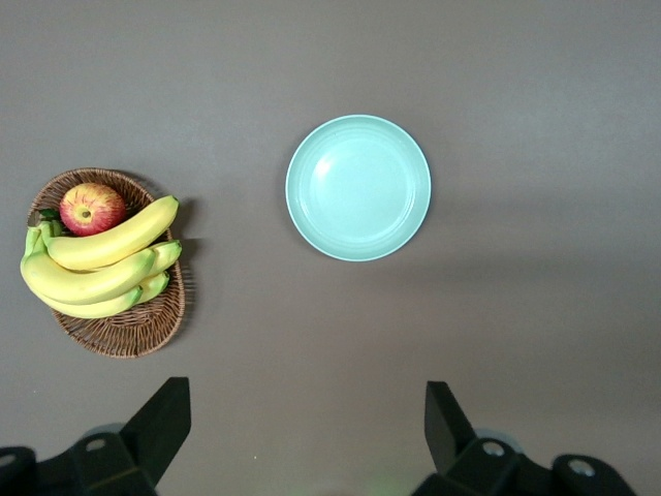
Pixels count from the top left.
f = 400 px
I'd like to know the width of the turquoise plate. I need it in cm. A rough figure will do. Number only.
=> 20
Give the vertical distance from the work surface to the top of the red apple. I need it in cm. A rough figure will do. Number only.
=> 8
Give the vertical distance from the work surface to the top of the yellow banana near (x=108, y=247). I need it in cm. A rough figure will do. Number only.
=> 9
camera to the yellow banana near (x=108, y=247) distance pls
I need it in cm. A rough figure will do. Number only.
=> 50
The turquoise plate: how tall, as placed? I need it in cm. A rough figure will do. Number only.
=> 2
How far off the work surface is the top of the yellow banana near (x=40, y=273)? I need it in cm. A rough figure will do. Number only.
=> 11
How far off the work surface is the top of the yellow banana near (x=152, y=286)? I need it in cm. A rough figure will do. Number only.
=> 6
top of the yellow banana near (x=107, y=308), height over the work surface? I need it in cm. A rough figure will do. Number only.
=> 9
